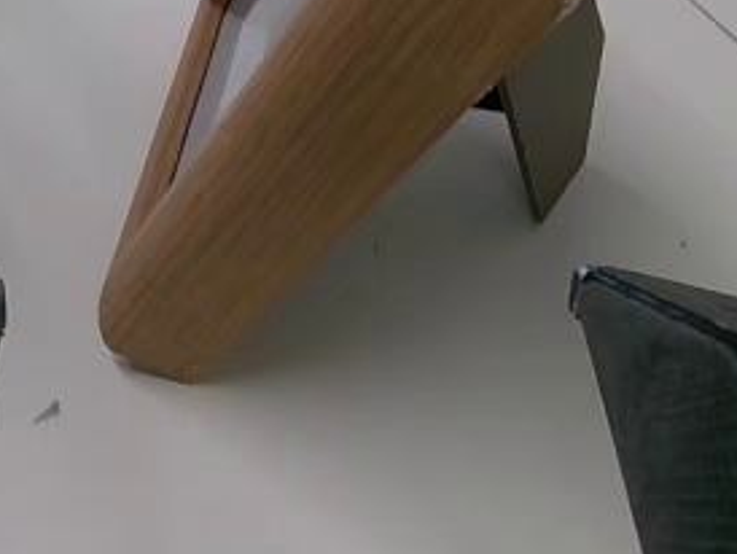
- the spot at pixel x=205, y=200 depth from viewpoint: 18.6 cm
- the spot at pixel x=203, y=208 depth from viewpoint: 18.8 cm
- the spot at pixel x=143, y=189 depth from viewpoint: 23.5 cm
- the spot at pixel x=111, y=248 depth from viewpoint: 24.3 cm
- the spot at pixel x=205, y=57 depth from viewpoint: 26.0 cm
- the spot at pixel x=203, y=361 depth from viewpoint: 21.7 cm
